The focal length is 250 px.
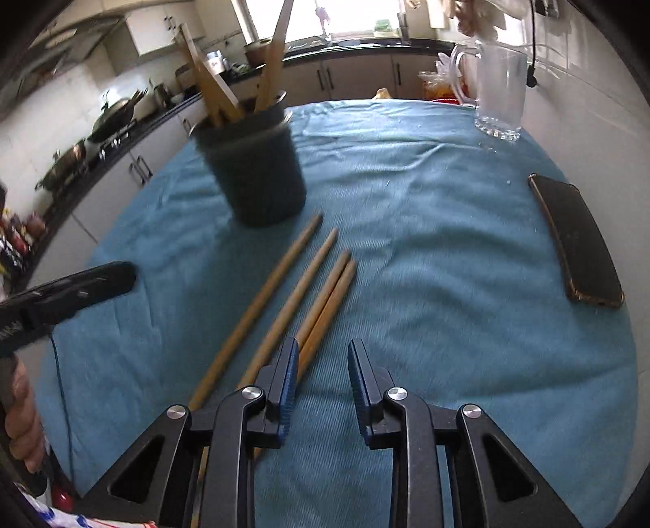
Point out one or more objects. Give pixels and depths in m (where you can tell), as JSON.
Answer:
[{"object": "dark cup", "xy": [256, 171], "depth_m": 0.169}, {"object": "blue cloth", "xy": [427, 252], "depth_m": 0.166}, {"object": "phone", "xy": [577, 240]}, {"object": "glass mug", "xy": [498, 89]}]

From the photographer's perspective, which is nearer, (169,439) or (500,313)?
(169,439)

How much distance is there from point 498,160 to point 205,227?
0.35m

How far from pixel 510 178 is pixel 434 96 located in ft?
3.20

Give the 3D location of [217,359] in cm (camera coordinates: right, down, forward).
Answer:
(-6.6, 5.1, 14.6)

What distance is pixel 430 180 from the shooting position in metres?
0.21

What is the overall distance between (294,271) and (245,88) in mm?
1545

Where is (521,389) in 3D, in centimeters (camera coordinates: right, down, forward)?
(11.6, 6.3, 9.8)

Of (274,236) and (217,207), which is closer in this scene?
(274,236)

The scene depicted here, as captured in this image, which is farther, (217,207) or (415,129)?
(415,129)

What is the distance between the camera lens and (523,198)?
17.7cm

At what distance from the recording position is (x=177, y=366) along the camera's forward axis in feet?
0.50

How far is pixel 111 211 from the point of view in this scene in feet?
2.44

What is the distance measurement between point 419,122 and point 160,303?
15.72 inches

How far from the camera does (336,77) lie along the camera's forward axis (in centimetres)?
100.4

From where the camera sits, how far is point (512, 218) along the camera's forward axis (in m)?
0.17

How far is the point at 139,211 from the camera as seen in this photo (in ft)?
1.03

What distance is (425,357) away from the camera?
127mm
